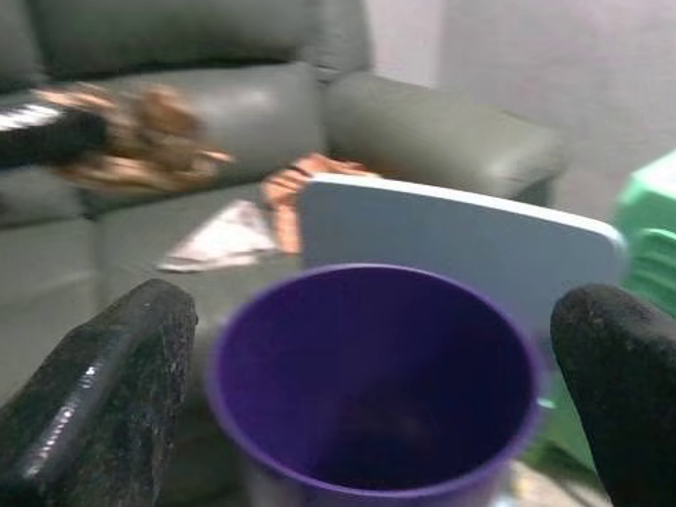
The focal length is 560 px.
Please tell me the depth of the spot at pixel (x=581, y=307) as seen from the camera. Roughly 9.1 cm.
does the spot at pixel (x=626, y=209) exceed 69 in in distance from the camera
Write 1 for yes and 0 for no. 0
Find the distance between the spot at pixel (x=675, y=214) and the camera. Roughly 77.0 cm.
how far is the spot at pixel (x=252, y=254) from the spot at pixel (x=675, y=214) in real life Roughly 64.3 cm.
